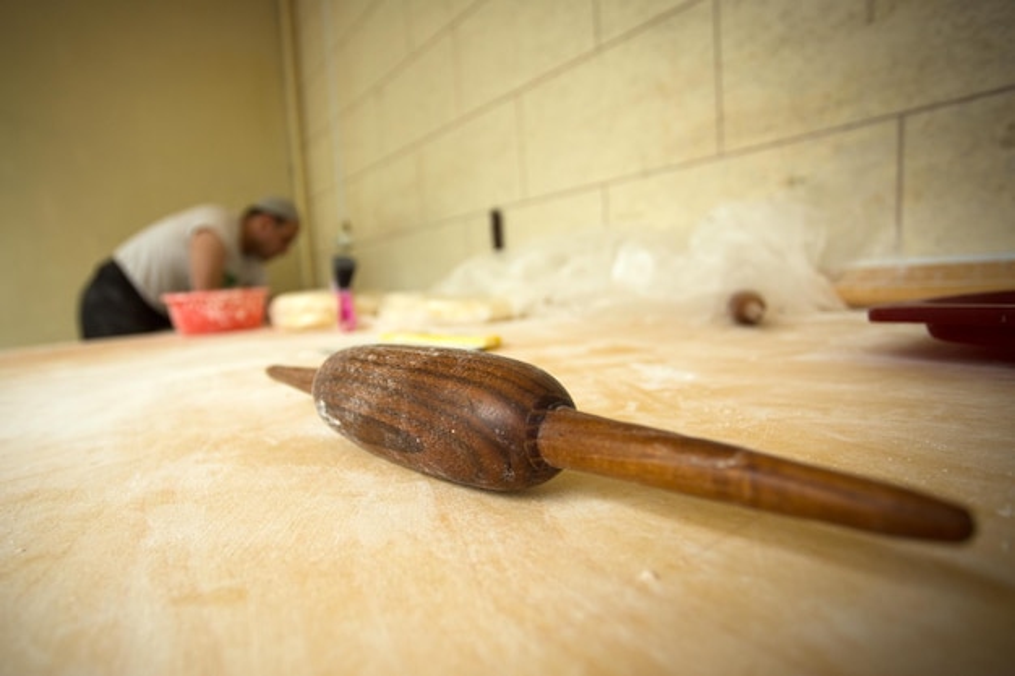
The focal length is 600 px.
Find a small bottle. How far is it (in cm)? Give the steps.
Location: (344, 279)
Endpoints: (342, 222), (347, 329)
Apparent size = √((347 − 342)² + (329 − 222)²) = 107 px
Physical size ≈ 26.1 cm
Depth = focal length × physical size / apparent size = 600 × 26.1 / 107 = 146.4 cm
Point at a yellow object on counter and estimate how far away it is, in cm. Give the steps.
Location: (443, 339)
Endpoints: (381, 338), (500, 342)
Apparent size = √((500 − 381)² + (342 − 338)²) = 119 px
Physical size ≈ 18.9 cm
Depth = focal length × physical size / apparent size = 600 × 18.9 / 119 = 95.3 cm
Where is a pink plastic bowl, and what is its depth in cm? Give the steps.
Location: (216, 310)
Endpoints: (169, 313), (263, 307)
Apparent size = √((263 − 169)² + (313 − 307)²) = 94 px
Physical size ≈ 27.4 cm
Depth = focal length × physical size / apparent size = 600 × 27.4 / 94 = 174.9 cm
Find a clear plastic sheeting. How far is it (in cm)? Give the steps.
Location: (660, 266)
Endpoints: (433, 289), (819, 256)
Apparent size = √((819 − 433)² + (289 − 256)²) = 387 px
Physical size ≈ 79.6 cm
Depth = focal length × physical size / apparent size = 600 × 79.6 / 387 = 123.4 cm
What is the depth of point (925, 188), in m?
1.135
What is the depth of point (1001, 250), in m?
1.064
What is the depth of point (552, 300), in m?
1.408
